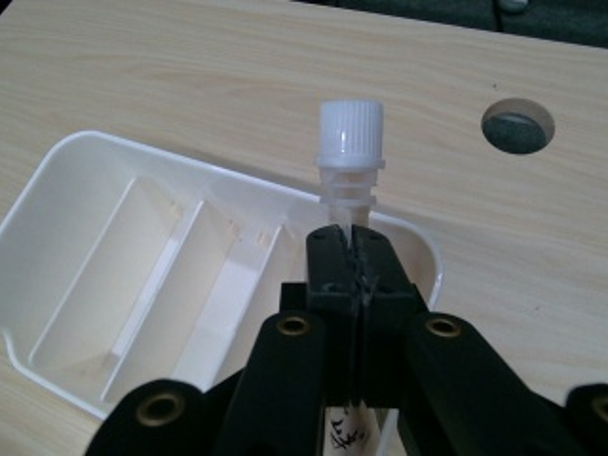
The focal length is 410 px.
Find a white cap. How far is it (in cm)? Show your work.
Pixel: (350, 128)
Edges: (350, 101), (350, 168)
Size in the image = 168 - 101 = 67 px
Physical size ≈ 1.7 cm
Distance from the camera = focal length × physical size / size in the image = 410 × 1.7 / 67 = 10.4 cm
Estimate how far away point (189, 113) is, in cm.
35.8
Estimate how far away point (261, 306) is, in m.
0.233
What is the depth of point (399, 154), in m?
0.305
